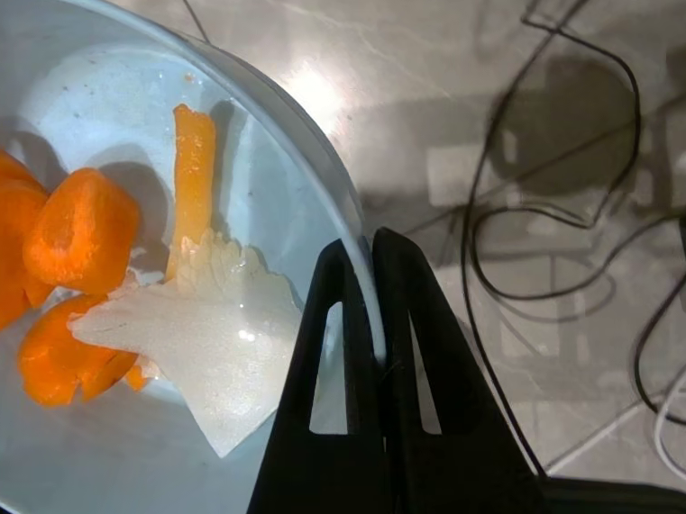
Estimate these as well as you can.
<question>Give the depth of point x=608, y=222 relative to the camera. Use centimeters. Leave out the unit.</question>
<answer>65.9</answer>
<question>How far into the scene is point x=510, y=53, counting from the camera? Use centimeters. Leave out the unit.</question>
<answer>62.9</answer>
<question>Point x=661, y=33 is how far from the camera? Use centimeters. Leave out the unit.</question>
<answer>60.5</answer>
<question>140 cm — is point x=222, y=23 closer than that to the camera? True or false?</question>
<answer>true</answer>
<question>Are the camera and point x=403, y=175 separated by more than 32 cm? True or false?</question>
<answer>true</answer>
